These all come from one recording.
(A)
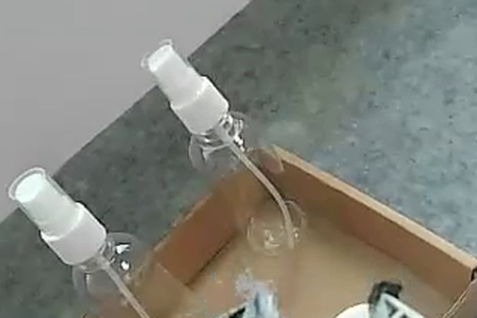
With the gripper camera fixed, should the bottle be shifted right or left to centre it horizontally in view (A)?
right

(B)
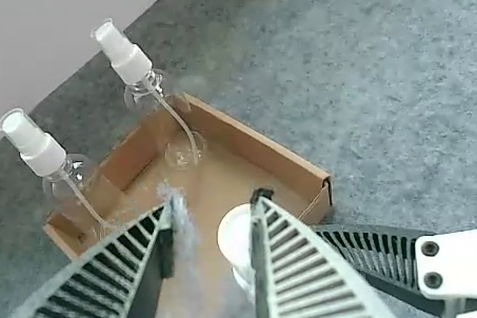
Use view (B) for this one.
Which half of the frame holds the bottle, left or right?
left

